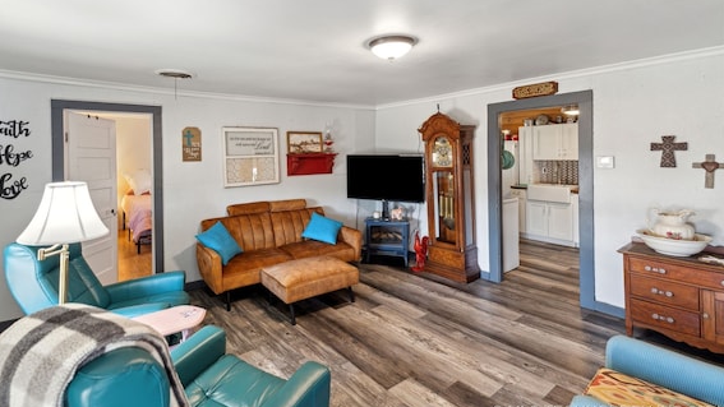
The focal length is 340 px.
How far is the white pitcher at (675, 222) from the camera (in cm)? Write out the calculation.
Edge pixels: (649, 228), (695, 228)
True size ≈ 35.6 cm
Size in pixels = 695 − 649 = 46 px
Depth = focal length × true size ÷ size in pixels = 340 × 35.6 ÷ 46 = 263.1 cm
